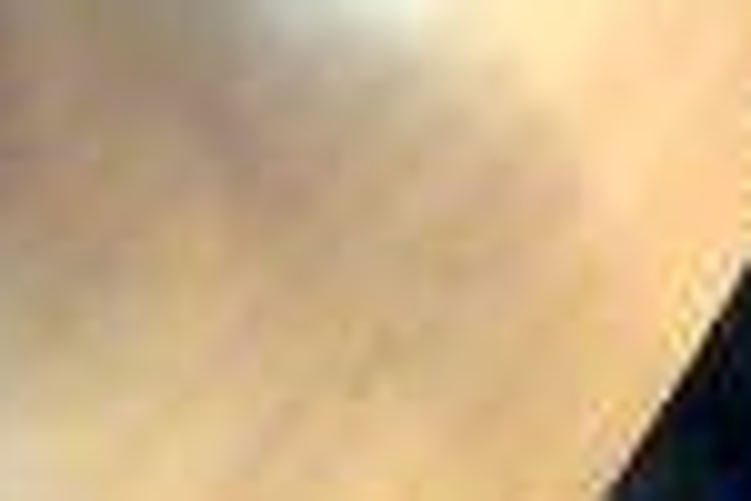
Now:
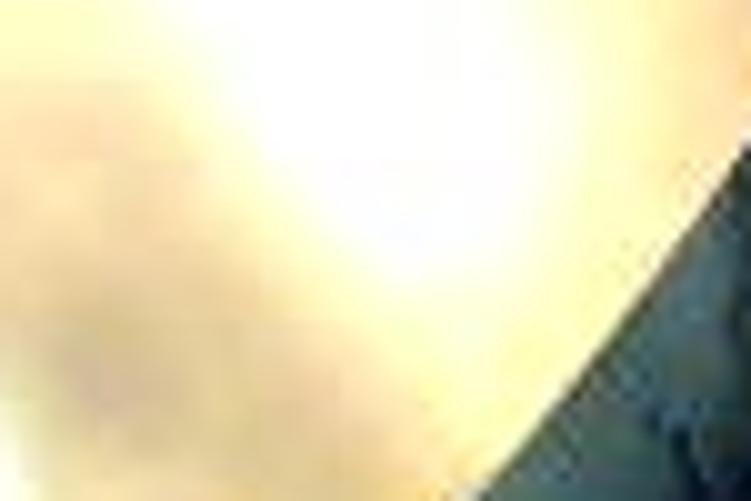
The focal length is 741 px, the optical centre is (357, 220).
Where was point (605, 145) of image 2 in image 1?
out of view
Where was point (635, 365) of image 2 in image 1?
hidden
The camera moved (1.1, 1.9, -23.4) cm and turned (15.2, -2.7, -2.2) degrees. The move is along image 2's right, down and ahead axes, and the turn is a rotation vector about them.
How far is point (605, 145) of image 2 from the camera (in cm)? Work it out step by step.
Same point in image 1: out of view, so can't triangulate
Depth by eye ≈ 55.6 cm
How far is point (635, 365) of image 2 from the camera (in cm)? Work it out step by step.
Same point in image 1: hidden, so can't triangulate
Depth by eye ≈ 164.1 cm
